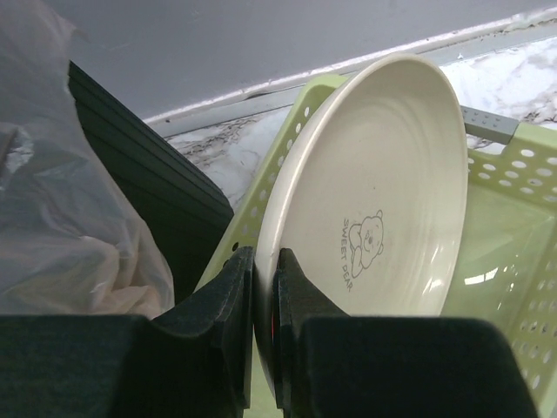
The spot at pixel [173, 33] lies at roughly thirty centimetres from the camera.
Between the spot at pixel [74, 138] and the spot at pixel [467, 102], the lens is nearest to the spot at pixel [74, 138].
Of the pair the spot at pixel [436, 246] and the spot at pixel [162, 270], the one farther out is the spot at pixel [436, 246].
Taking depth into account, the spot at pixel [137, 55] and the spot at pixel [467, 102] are thirty-one centimetres apart.
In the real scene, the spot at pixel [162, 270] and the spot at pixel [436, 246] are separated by nineteen centimetres, point to point.
